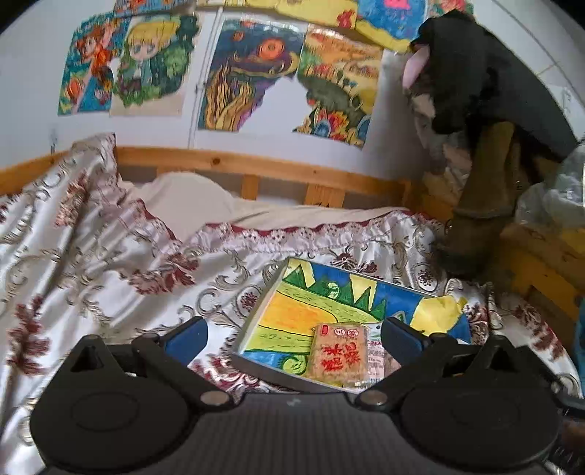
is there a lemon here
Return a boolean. false
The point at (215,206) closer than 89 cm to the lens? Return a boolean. true
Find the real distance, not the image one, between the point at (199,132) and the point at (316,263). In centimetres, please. 54.8 cm
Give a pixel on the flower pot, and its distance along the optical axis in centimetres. I can't spot any flower pot.
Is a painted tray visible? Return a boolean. true
